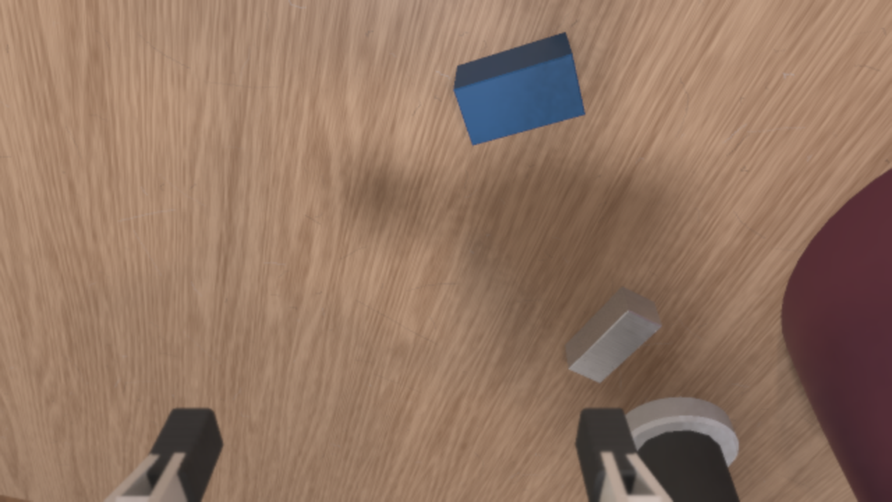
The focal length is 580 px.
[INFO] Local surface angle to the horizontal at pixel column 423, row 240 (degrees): 0
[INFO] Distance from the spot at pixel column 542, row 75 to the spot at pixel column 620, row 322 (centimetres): 17.3
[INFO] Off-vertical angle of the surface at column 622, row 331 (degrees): 89
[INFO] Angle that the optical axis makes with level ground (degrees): 53
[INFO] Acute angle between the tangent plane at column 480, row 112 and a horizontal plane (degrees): 0
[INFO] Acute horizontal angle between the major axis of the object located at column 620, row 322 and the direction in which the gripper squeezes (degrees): 62
